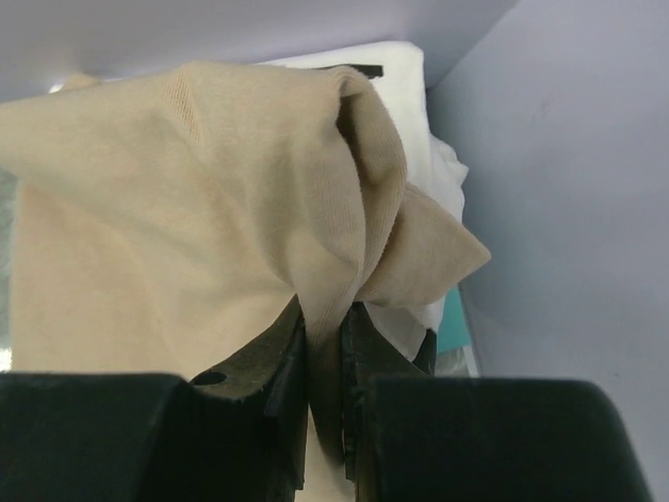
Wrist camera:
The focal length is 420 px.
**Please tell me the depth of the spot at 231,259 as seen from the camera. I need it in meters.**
0.171 m.

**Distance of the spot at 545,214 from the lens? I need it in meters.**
0.253 m.

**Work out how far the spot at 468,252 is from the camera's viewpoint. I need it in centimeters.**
14.4 cm.

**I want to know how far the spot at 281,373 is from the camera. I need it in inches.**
3.0 in.

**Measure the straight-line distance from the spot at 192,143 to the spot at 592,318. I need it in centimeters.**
23.0 cm.

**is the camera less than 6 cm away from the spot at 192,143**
Nope.

